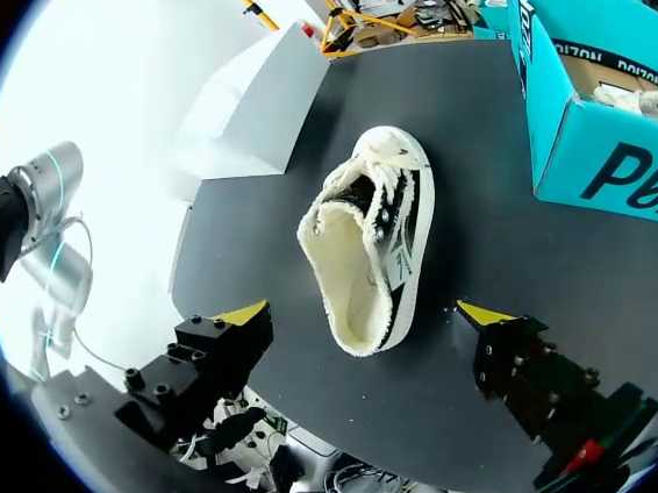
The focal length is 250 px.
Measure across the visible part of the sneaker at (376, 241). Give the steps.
True size ≈ 12.5 cm
Edges: (298, 227), (423, 250)
Apparent size = sqrt((423 - 298)^2 + (250 - 227)^2) = 127 px
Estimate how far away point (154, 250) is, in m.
1.075
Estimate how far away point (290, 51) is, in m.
0.366
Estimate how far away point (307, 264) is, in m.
0.330
